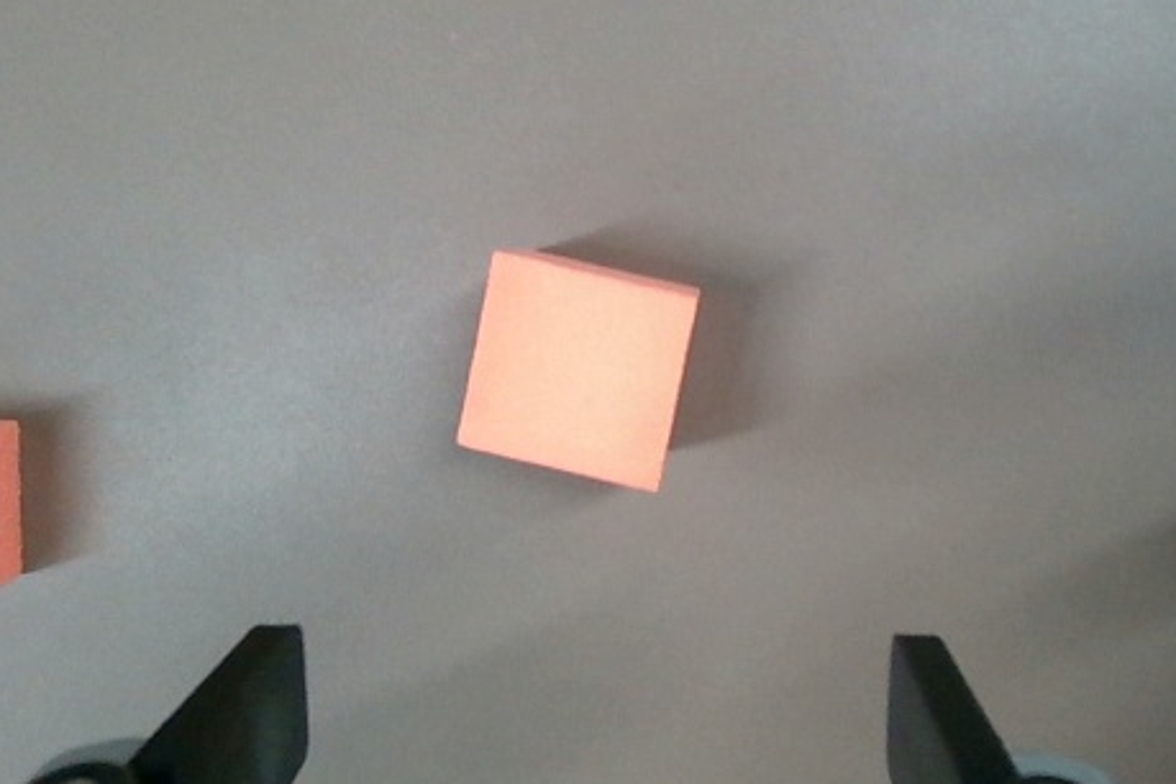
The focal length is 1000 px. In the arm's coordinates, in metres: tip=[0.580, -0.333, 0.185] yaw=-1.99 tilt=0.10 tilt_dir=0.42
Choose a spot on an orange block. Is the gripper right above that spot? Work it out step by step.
Orange block: pixel (582, 342)
Going straight down, the gripper lands at: (672, 469)
Gap right in the picture ≈ -0.022 m
Gap up in the picture ≈ 0.049 m
Picture right, in the arm's axes = (cos(yaw), sin(yaw)) = (cos(-1.99), sin(-1.99)) = (-0.407, -0.913)
Picture up, in the arm's axes = (-sin(yaw), cos(yaw)) = (0.913, -0.407)
Move = gap right · picture right + gap up · picture up = -0.022 · (-0.407, -0.913) + 0.049 · (0.913, -0.407) = (0.054, 0.000) m
Goal = tip + move = (0.580, -0.333) + (0.054, 0.000) = (0.634, -0.333) m
Distance to move = √(0.054² + 0.000²) = 0.054 m
Lined up (within 0.02 m)? 0.054 ≥ 0.02, so no
